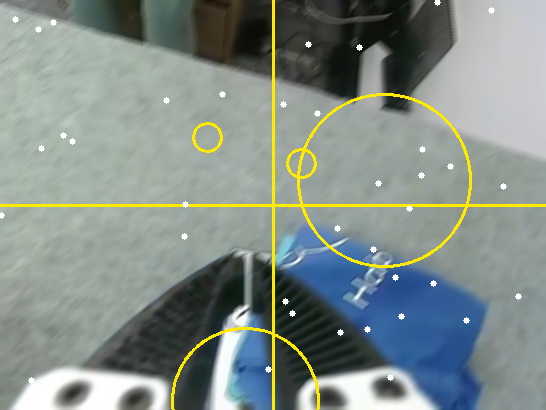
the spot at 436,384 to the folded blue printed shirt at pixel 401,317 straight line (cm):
5
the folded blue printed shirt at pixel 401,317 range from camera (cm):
29
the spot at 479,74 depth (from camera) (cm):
77
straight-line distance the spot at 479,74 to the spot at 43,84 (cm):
76
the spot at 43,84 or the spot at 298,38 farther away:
spot at 298,38
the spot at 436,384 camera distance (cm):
26
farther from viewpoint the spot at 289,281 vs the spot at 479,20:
spot at 479,20
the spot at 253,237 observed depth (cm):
35
